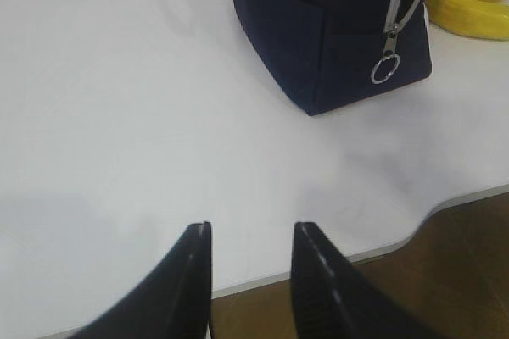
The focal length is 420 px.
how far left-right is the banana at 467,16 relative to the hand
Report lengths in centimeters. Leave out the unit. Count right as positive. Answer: 23.3
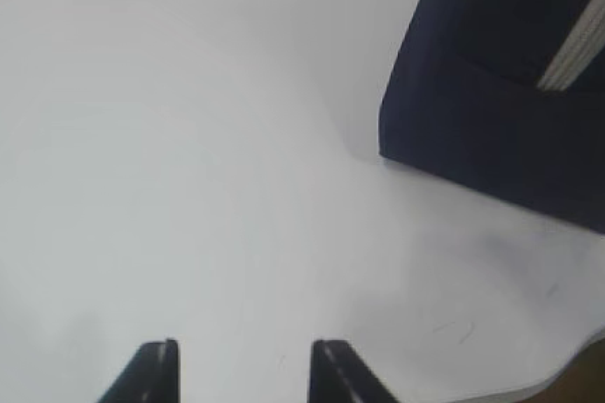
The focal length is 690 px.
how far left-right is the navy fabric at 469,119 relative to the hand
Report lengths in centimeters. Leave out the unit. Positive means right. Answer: 12.1
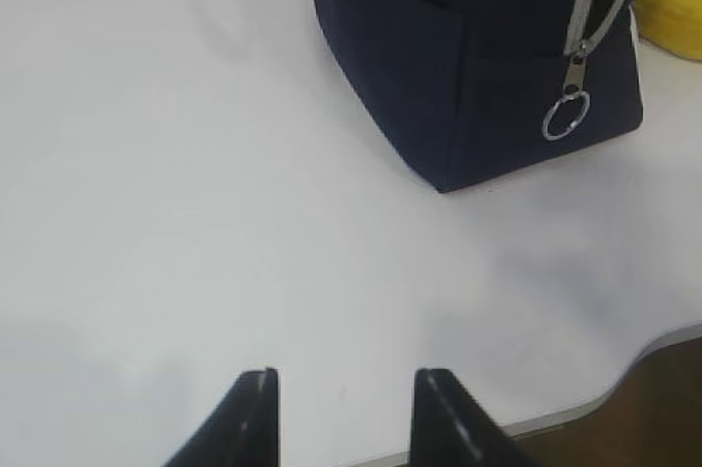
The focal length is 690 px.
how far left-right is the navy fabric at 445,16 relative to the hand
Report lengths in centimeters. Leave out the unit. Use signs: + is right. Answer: 5.2
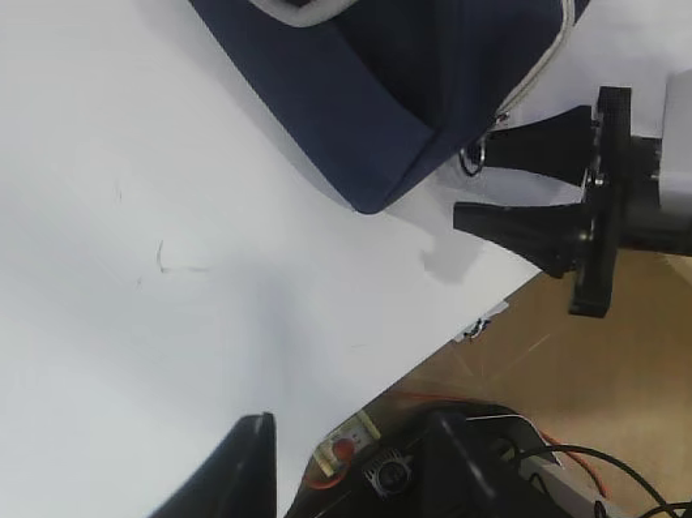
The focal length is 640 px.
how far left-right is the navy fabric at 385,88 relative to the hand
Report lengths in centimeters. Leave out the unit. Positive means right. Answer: 1.9
